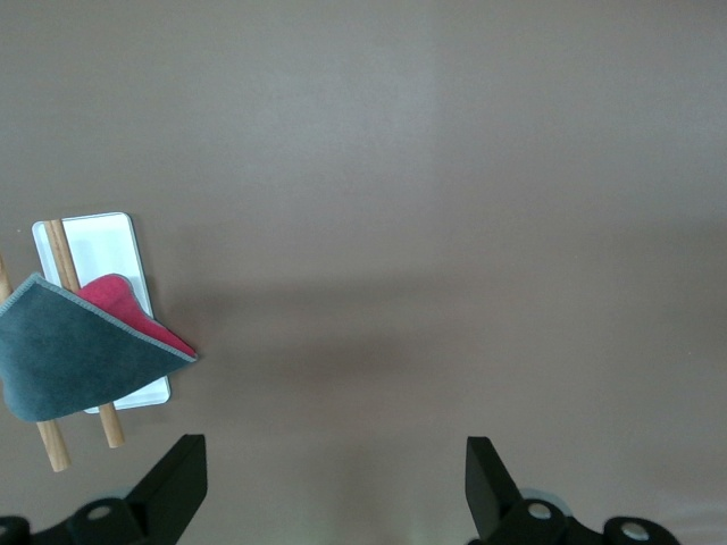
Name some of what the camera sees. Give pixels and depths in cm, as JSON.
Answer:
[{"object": "towel", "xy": [67, 358], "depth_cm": 41.2}]

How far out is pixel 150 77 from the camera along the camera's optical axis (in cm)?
47.0

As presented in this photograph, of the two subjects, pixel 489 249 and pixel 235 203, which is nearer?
pixel 235 203

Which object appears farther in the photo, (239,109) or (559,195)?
(559,195)

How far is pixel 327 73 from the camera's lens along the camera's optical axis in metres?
0.486

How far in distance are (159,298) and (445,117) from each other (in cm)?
39.8

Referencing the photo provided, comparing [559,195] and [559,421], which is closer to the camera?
[559,195]

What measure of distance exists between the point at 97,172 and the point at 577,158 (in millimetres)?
558

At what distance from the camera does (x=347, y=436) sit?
582 millimetres

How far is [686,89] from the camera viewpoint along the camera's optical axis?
525 mm

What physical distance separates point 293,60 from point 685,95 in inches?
18.40

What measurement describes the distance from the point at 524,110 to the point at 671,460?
0.546 m

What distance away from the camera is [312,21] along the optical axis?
47.3cm

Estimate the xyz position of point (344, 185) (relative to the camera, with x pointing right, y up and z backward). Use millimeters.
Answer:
(-26, 107, -513)

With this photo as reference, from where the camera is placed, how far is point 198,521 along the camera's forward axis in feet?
1.932

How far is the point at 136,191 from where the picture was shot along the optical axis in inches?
19.43

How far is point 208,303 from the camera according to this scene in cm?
52.8

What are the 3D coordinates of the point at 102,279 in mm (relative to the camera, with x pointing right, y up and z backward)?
(-277, -3, -457)
